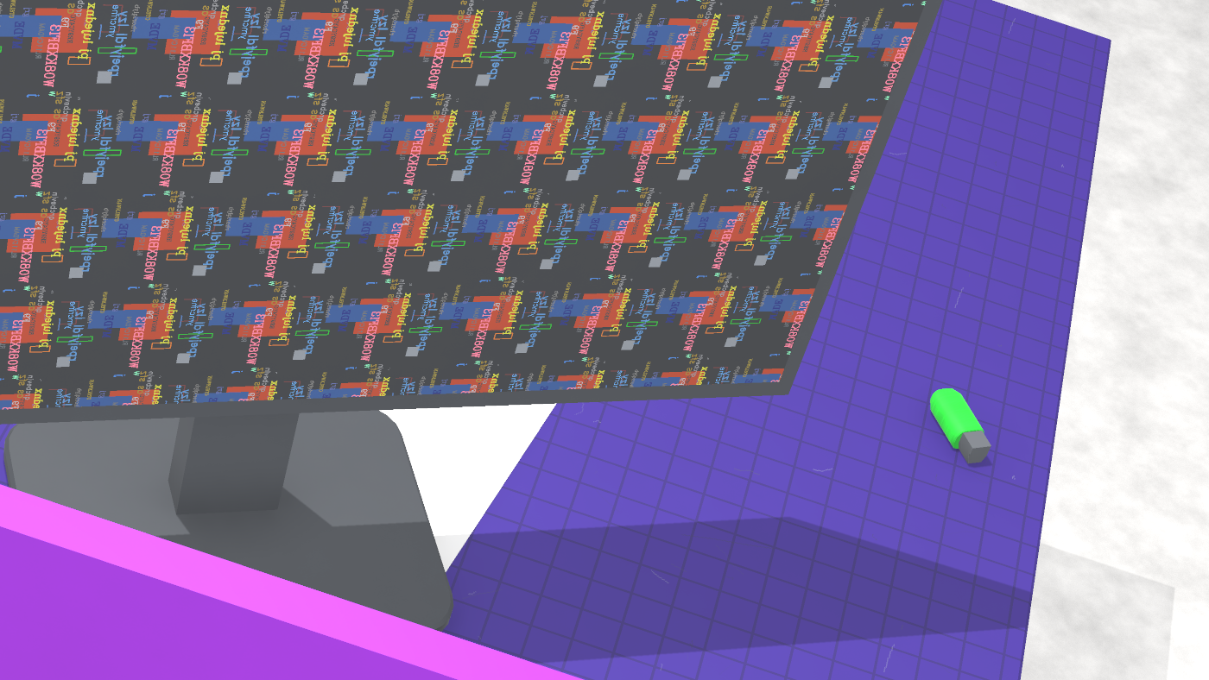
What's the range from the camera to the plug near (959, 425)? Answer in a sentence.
The distance from the camera to the plug near (959, 425) is 1.65 m.
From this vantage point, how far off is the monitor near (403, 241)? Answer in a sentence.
From the look of it, the monitor near (403, 241) is 1.35 m from the camera.
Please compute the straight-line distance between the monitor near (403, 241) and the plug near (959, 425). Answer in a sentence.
The actual distance between the monitor near (403, 241) and the plug near (959, 425) is close to 0.44 m.
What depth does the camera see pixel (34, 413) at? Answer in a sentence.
The camera is separated from pixel (34, 413) by 1.36 m.
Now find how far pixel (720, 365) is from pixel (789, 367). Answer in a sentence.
Between pixel (789, 367) and pixel (720, 365), the distance is 0.04 m.
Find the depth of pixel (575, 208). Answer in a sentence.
The depth of pixel (575, 208) is 1.36 m.
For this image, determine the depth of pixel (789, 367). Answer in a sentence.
From the lens, pixel (789, 367) is about 1.50 m away.
